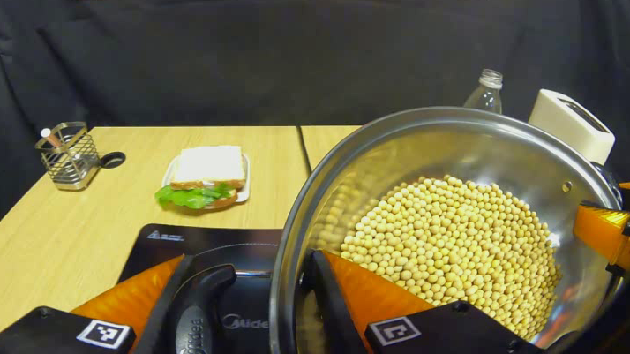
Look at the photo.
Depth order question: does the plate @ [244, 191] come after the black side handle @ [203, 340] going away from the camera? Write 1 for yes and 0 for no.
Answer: 1
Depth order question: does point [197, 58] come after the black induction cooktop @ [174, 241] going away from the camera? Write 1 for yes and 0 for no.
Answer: 1
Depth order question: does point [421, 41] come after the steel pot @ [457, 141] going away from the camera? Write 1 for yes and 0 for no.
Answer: 1
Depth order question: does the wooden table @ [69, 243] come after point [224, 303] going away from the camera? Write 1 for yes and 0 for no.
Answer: 1
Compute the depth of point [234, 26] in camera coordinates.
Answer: Approximately 0.452 meters.
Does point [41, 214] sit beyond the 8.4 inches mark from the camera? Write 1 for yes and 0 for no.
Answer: 1
